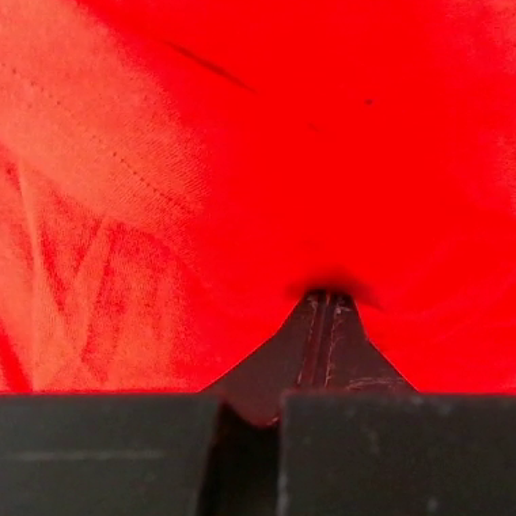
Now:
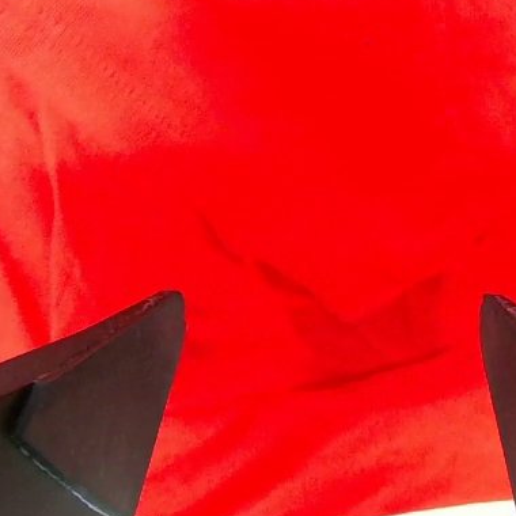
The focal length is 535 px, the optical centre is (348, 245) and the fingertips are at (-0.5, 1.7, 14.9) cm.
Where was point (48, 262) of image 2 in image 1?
[29, 318]
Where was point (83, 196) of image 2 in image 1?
[65, 252]
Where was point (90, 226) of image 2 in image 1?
[72, 282]
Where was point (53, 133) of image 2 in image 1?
[33, 189]
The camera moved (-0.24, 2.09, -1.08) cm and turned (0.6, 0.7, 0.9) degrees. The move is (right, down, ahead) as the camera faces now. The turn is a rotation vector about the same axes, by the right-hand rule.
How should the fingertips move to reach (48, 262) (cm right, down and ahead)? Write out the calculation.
Match in image 1: (29, 318)
Lens distortion: small
Without the rotation = (29, 318) rotated by (-0.6, -0.7, -0.9) degrees = (21, 329)
Disparity in y = 329 - 262 = 67 px
Pixels from centre = 329 - 245 = 84 px
Depth = (focal length × move down - pixels from centre × move ahead) / disparity = (535 × 2.09 - 84 × (-1.08)) / 67 = (1118.15 - (-90.72)) / 67 = 1208.87 / 67 = 18.0 cm
Right of the camera ≈ -10.2 cm
Down from the camera ≈ 0.6 cm
Offset = (right, down, depth) - fingertips = (-10.2, 0.6, 18.0) - (-0.5, 1.7, 14.9) = (-9.7, -1.1, 3.1) cm
Between the fingers? no
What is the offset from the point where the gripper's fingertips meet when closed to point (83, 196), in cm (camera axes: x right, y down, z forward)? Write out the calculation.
Match in image 1: (65, 252)
Lens distortion: small
Without the rotation = (65, 252) rotated by (-0.6, -0.7, -0.9) degrees = (57, 262)
Disparity in y = 262 - 196 = 66 px
Pixels from centre = 262 - 245 = 17 px
Depth = (focal length × move down - pixels from centre × move ahead) / disparity = (535 × 2.09 - 17 × (-1.08)) / 66 = (1118.15 - (-18.36)) / 66 = 1136.51 / 66 = 17.2 cm
Right of the camera = (x - centre x) × depth / focal length = (83 - 348) × 17.2 / 535 = -8.5 cm
Down from the camera = (y - centre y) × depth / focal length = (196 - 245) × 17.2 / 535 = -1.6 cm
Offset = (right, down, depth) - fingertips = (-8.5, -1.6, 17.2) - (-0.5, 1.7, 14.9) = (-8.0, -3.3, 2.3) cm
Between the fingers? no
